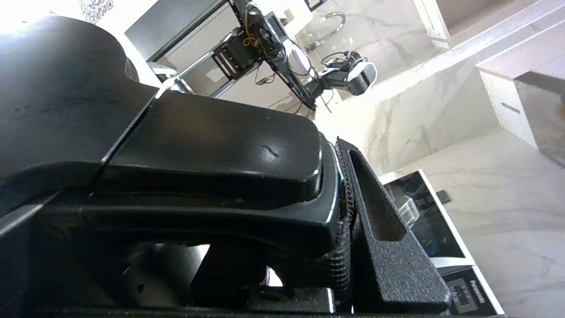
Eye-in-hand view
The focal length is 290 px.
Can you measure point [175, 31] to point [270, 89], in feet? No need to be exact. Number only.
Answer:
2
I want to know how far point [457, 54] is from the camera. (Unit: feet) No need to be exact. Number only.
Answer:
5
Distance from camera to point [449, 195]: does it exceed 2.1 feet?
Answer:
yes
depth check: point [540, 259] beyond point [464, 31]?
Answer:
no
